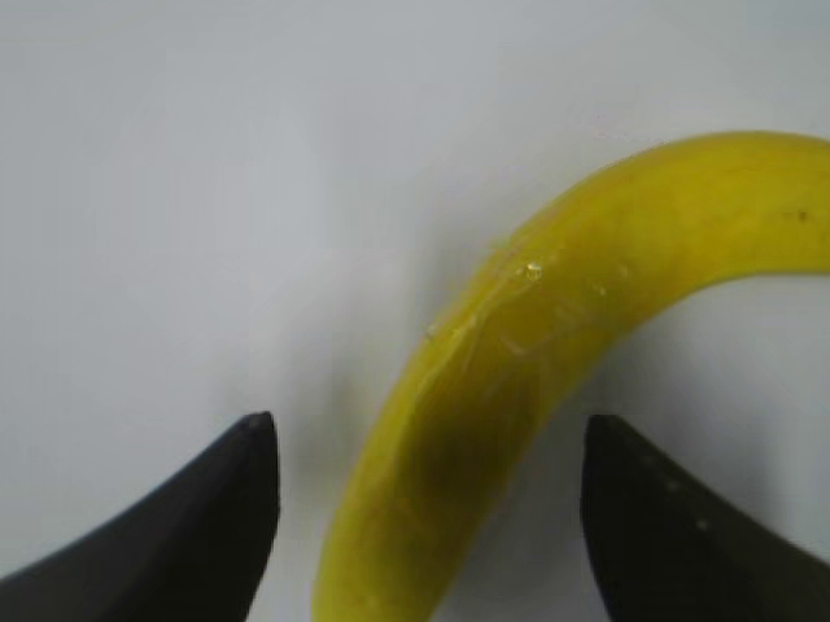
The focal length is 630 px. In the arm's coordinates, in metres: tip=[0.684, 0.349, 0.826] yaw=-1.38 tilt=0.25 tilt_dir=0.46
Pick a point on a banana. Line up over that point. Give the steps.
Banana: at (545, 351)
Where the gripper would land: (435, 428)
Error right in the image: about 0.024 m
Error up in the image: about 0.017 m
Image right, in the arm's axes = (cos(yaw), sin(yaw)) = (cos(-1.38), sin(-1.38)) = (0.190, -0.982)
Image up, in the arm's axes = (-sin(yaw), cos(yaw)) = (0.982, 0.190)
Move = error right * image right + error up * image up = 0.024 * (0.190, -0.982) + 0.017 * (0.982, 0.190) = (0.021, -0.020) m
Target = tip + move = (0.684, 0.349) + (0.021, -0.020) = (0.705, 0.329) m
Distance to move = sqrt(0.021^2 + (-0.020)^2) = 0.029 m
Lined up already (within 0.02 m)? 0.029 >= 0.02, so no
